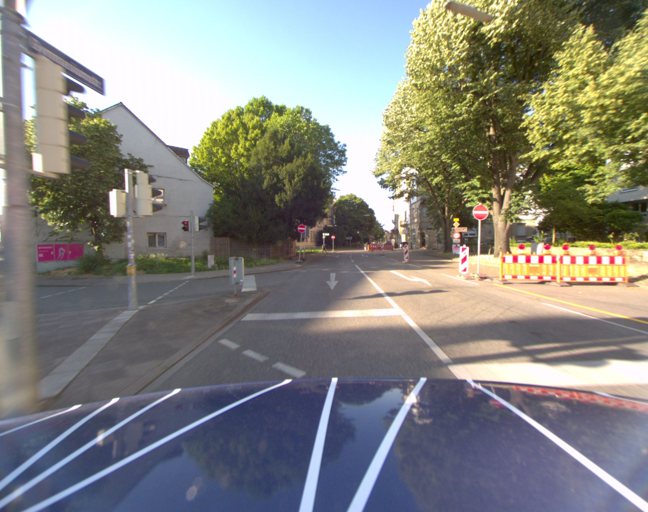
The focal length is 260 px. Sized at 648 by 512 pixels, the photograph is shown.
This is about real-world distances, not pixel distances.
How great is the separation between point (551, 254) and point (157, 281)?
23.8m

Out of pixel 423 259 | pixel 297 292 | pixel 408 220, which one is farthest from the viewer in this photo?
pixel 408 220

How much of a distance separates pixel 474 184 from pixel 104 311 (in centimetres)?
2027

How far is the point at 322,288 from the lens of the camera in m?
9.69

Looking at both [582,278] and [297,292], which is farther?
[582,278]

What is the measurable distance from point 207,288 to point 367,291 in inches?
254

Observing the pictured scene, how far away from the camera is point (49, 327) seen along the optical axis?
5.83 meters

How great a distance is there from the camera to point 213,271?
15.7 metres

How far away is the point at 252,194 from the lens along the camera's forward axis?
20.3 metres

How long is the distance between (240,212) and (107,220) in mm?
14335

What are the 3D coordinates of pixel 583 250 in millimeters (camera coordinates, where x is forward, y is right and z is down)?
(14707, 15293, -318)

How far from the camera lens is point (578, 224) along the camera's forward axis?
25.2m

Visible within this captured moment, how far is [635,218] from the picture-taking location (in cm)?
2153

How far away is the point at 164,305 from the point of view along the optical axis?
7895 millimetres

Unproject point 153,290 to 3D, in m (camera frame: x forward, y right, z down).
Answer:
(10.95, -6.81, 1.36)

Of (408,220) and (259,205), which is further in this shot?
(408,220)

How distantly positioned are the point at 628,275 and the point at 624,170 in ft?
13.8

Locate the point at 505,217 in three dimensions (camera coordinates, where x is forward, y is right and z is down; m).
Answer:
(16.44, 11.85, -2.51)

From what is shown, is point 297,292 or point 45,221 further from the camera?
point 45,221

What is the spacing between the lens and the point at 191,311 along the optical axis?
6.57 metres

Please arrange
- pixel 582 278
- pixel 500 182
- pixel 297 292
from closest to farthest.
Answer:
pixel 297 292 → pixel 582 278 → pixel 500 182

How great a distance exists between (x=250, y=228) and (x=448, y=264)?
15538 millimetres

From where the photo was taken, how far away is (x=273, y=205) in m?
19.7
